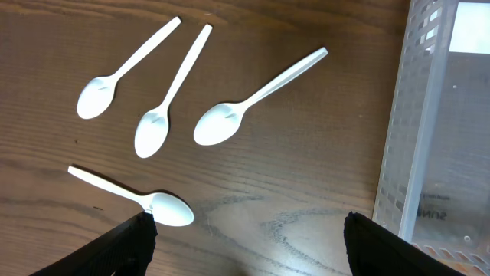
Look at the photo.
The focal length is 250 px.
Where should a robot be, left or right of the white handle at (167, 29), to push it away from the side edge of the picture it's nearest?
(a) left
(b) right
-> (a) left
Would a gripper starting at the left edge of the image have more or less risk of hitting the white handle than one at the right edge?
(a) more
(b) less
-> (a) more
